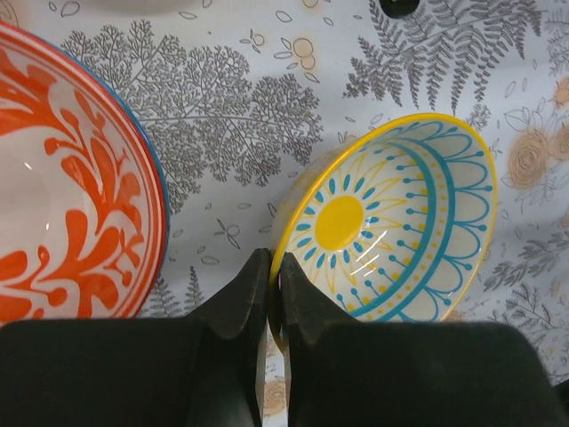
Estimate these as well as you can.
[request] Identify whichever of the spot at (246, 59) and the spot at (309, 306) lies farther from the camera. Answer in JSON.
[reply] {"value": "spot at (246, 59)"}
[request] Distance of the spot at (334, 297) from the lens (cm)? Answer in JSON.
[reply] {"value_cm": 19.2}
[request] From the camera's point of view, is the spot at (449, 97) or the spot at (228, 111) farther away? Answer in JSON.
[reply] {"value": "spot at (449, 97)"}
